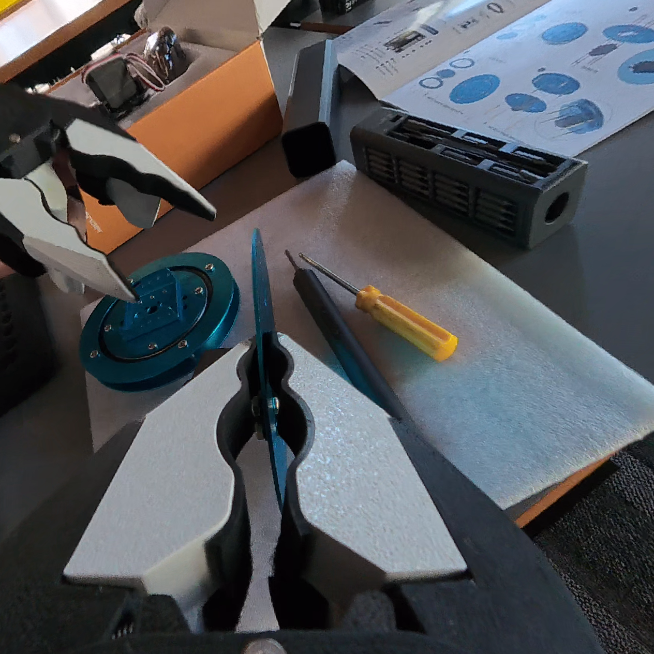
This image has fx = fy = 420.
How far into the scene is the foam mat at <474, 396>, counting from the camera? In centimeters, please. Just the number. 22.1
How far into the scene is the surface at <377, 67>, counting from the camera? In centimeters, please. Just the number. 48.5
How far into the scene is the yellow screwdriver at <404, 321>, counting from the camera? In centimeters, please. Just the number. 24.4
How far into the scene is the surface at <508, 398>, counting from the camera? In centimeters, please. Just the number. 21.6
